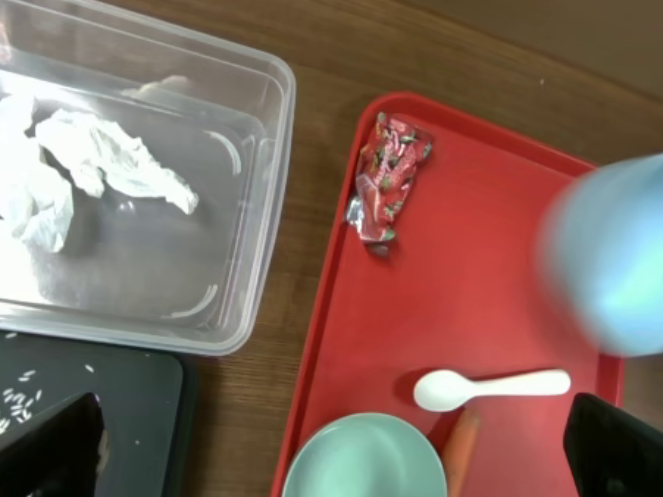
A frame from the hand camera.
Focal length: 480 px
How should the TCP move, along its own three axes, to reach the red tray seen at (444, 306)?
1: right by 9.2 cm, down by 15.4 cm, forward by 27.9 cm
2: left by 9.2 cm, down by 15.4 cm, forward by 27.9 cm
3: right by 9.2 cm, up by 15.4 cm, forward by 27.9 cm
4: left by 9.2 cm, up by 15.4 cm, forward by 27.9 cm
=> 1
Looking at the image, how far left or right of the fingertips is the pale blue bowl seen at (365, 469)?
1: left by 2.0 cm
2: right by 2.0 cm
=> 2
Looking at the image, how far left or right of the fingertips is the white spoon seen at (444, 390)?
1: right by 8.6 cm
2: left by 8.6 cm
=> 1
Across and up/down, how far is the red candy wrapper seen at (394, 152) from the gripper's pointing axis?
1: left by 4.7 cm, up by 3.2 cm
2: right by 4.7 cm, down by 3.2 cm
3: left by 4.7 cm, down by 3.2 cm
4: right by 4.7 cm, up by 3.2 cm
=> 2
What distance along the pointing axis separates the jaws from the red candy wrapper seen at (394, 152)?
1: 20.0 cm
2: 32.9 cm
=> 2
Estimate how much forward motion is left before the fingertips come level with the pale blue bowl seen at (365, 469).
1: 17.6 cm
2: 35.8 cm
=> 1
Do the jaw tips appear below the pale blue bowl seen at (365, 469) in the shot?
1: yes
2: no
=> 2
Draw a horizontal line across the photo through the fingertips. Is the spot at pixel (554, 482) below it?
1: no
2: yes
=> 2
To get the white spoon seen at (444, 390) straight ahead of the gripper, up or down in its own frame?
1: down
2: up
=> 1
